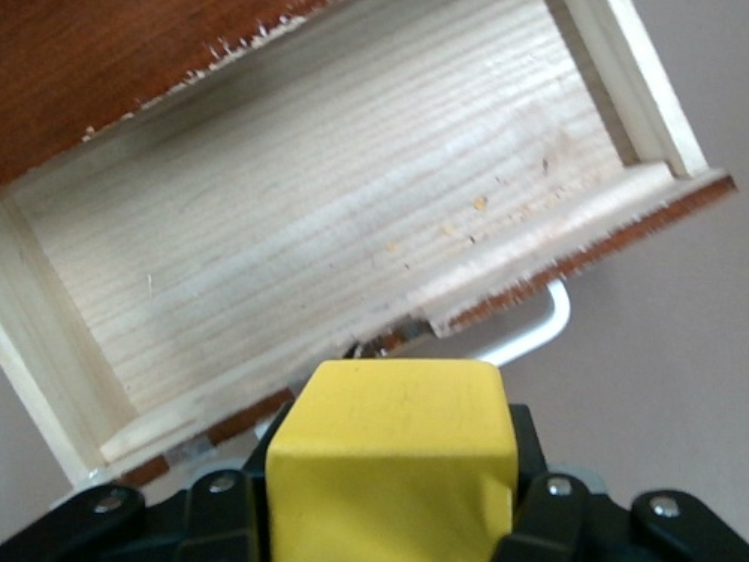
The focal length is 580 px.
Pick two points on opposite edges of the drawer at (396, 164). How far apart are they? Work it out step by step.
Physical size ≈ 32.1 cm
Opposite edges: (1, 362), (648, 38)
Size in pixels = √((648 − 1)² + (362 − 38)²) = 724 px
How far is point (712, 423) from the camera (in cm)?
43.9
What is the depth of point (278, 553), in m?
0.114
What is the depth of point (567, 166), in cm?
30.5
